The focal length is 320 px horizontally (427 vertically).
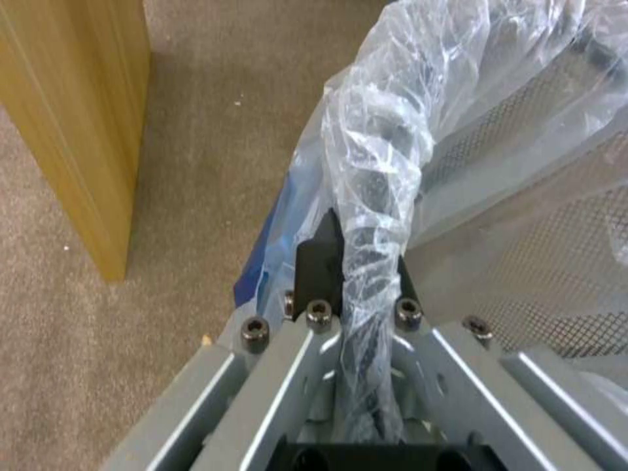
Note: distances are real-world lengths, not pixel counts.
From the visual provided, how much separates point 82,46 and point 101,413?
298mm

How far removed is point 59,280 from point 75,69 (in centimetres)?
22.0

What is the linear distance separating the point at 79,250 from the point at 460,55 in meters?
0.48

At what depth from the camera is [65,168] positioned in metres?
0.29

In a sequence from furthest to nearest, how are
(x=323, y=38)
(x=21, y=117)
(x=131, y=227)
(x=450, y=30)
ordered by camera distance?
(x=323, y=38) → (x=131, y=227) → (x=21, y=117) → (x=450, y=30)

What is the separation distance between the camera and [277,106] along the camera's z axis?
61.5 centimetres

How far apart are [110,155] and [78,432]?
9.48 inches

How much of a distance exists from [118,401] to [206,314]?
12.3 cm

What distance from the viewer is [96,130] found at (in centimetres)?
34.5

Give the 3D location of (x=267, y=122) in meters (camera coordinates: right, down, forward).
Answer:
(-0.084, -0.160, 0.594)

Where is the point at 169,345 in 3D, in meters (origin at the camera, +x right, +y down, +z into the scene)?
(-0.182, 0.104, 0.404)

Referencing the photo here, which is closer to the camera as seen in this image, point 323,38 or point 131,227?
point 131,227

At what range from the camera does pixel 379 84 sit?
132mm

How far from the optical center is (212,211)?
496 mm

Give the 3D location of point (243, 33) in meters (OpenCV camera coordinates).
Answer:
(-0.150, -0.328, 0.684)

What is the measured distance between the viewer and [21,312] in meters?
0.38

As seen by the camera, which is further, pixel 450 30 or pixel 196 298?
pixel 196 298

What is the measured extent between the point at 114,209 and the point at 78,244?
8.7cm

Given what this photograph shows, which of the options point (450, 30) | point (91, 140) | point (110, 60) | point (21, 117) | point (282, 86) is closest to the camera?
point (450, 30)

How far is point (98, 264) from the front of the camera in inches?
15.35

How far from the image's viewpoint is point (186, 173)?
1.684ft

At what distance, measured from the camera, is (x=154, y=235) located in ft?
1.51

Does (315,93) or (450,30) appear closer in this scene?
(450,30)
